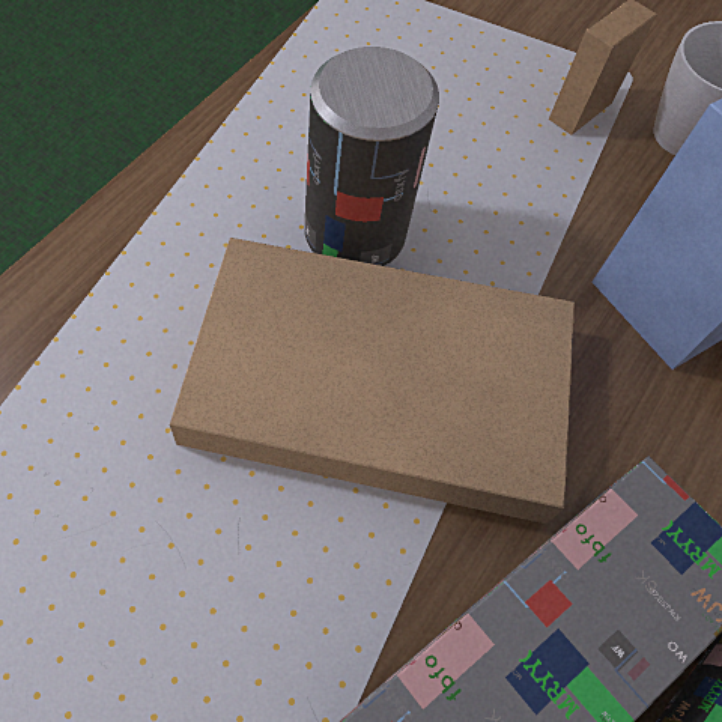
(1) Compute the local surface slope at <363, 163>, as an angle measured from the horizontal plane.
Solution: 90°
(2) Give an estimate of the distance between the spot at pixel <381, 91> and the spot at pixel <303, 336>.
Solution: 0.134 metres
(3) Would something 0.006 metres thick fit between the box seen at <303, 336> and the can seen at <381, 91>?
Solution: yes
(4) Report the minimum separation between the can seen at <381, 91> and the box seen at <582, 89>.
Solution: 0.145 metres
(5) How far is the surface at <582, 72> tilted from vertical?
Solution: 0°
